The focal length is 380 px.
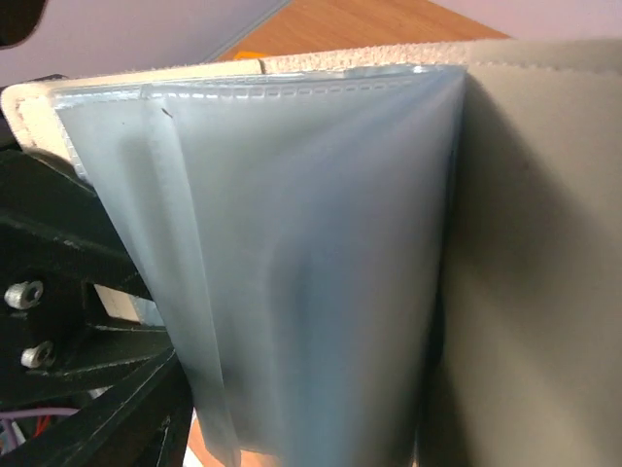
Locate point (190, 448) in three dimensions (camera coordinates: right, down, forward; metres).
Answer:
(-0.121, 0.222, 0.387)

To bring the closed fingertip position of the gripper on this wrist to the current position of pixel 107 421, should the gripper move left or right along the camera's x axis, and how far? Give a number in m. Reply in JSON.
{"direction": "left", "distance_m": 0.032}

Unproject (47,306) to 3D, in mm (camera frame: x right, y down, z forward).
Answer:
(-61, 18, 89)

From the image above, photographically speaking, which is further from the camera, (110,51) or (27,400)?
(110,51)

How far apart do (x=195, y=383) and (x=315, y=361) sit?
0.03 meters

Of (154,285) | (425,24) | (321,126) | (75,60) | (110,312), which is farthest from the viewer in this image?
(425,24)

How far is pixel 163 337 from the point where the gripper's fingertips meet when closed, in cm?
4.1

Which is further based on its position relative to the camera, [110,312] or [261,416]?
[110,312]

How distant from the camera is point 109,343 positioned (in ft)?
0.34

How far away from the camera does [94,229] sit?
77 millimetres

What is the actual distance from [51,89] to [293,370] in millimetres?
71

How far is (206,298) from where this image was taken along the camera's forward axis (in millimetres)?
70

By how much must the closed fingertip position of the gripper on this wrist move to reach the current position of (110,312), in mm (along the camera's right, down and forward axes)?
(-58, -10, 15)

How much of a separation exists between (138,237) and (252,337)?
28 mm

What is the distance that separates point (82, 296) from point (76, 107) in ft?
0.18

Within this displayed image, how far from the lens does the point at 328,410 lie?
0.07 m

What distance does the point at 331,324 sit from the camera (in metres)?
0.07

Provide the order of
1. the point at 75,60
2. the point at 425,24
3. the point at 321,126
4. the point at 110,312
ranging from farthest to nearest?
the point at 425,24 > the point at 75,60 > the point at 110,312 > the point at 321,126

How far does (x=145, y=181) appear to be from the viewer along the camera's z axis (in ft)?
0.21

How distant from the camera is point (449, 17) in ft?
2.00

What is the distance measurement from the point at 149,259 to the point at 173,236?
10 mm

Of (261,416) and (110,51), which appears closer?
(261,416)

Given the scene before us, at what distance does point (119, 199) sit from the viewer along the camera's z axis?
0.229 feet

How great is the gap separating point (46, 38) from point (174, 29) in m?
0.19

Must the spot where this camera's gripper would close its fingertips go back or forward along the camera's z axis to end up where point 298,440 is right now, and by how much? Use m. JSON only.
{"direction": "back", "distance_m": 0.018}

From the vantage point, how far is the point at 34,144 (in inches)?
3.22

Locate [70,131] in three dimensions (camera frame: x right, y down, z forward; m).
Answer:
(-0.045, -0.019, 0.071)
